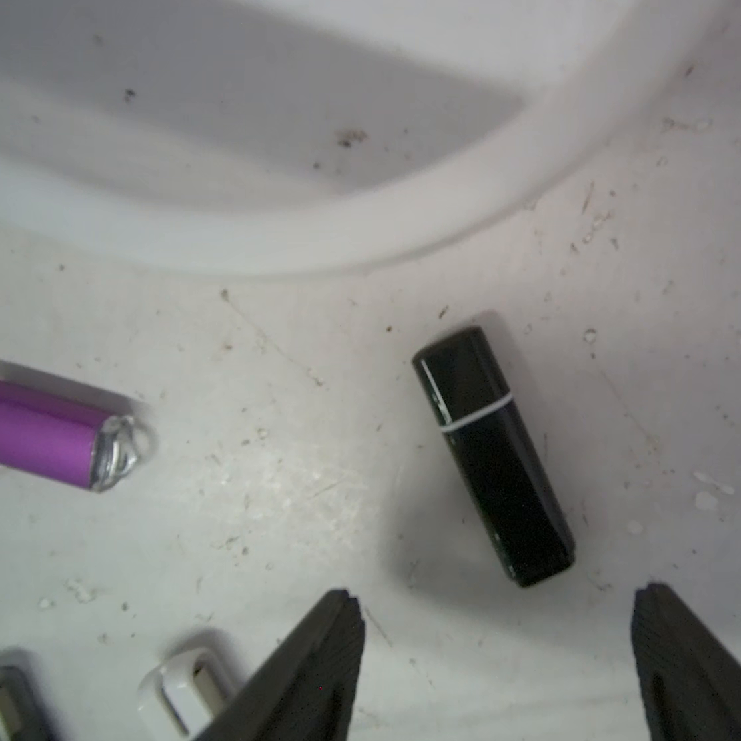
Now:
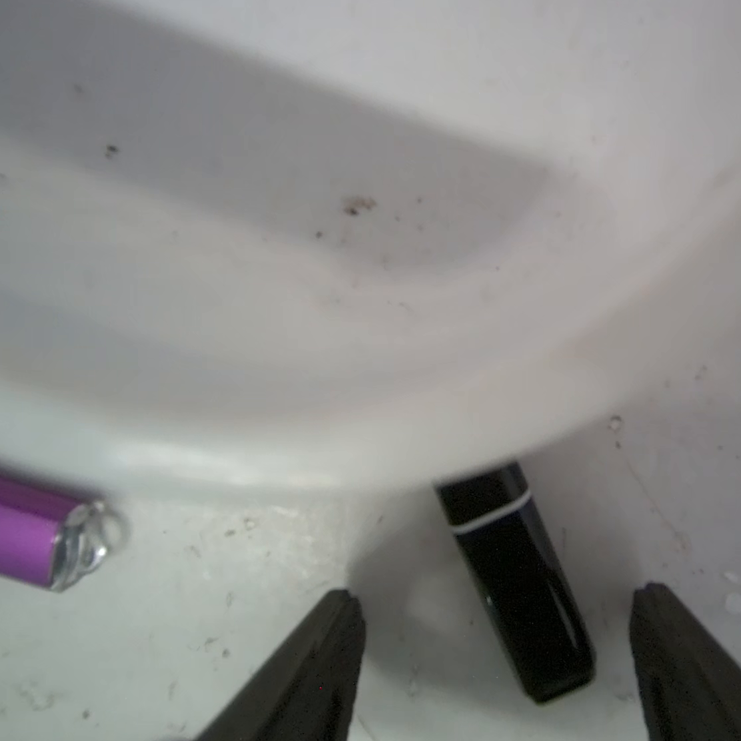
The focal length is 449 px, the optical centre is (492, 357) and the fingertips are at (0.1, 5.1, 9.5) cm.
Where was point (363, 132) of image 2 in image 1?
[353, 69]
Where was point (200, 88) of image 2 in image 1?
[205, 34]
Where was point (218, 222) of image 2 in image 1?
[225, 156]
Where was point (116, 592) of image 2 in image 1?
[147, 495]
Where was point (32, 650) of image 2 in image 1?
[76, 549]
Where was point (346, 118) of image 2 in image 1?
[337, 58]
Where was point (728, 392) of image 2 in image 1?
[694, 304]
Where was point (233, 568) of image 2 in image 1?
[249, 474]
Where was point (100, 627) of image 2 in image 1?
[134, 527]
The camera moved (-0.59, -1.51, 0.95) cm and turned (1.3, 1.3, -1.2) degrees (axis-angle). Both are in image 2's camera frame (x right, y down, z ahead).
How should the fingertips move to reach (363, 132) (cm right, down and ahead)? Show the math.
Same point in image 1: (353, 69)
Lens distortion: small, but non-square pixels can throw off triangulation
Estimated depth: about 8.6 cm
Right of the camera: about -2.5 cm
Down from the camera: about -4.0 cm
Offset = (right, down, depth) - fingertips = (-2.5, -4.0, 8.6) - (0.1, 5.1, 9.5) = (-2.6, -9.1, -0.9) cm
Between the fingers? no
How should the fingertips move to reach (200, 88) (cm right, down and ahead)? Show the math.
Same point in image 1: (205, 34)
Lens distortion: small, but non-square pixels can throw off triangulation
Estimated depth: about 8.4 cm
Right of the camera: about -5.5 cm
Down from the camera: about -4.7 cm
Offset = (right, down, depth) - fingertips = (-5.5, -4.7, 8.4) - (0.1, 5.1, 9.5) = (-5.6, -9.8, -1.1) cm
Between the fingers? no
